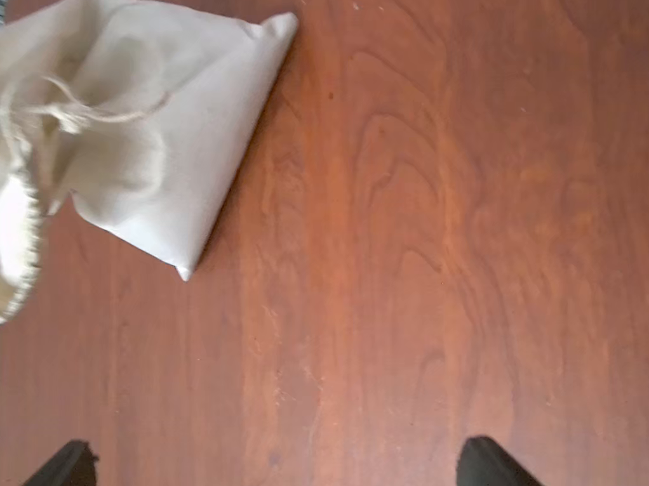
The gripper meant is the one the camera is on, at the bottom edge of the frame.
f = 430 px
lateral correction for the bag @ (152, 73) ... Left.
wrist frame vert delta from the gripper axis to the bag ... 4.6 centimetres up.
depth to the bag ... 26.9 centimetres.
